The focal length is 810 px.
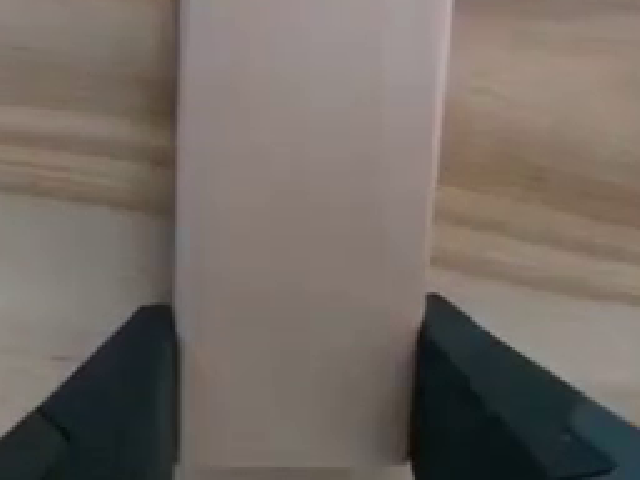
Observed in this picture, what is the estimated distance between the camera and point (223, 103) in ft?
0.311

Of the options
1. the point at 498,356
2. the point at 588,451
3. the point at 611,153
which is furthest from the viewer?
the point at 611,153

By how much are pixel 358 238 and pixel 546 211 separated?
0.030 m

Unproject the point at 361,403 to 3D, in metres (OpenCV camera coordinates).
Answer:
(0.005, 0.020, 0.102)

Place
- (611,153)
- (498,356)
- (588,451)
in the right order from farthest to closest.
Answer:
(611,153)
(498,356)
(588,451)

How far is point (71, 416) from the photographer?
71mm

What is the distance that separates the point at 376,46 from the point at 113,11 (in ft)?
0.109

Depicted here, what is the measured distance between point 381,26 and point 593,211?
4.1 cm

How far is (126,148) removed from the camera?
0.104 meters

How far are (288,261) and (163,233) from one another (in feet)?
0.064

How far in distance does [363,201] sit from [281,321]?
0.058 feet

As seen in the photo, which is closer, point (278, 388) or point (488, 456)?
point (488, 456)

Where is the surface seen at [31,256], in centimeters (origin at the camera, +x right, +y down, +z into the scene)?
(-3.9, 0.2, 10.6)

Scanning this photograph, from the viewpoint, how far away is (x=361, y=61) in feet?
0.313

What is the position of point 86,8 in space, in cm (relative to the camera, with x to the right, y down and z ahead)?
(-3.0, -2.9, 9.8)

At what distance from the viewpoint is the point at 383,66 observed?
0.096 meters

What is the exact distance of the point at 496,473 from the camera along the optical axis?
7.6 cm

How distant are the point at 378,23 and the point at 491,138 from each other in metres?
0.025

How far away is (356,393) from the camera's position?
0.333ft

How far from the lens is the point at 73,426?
70mm

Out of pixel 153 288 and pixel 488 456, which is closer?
pixel 488 456

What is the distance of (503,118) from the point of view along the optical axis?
11.0 cm
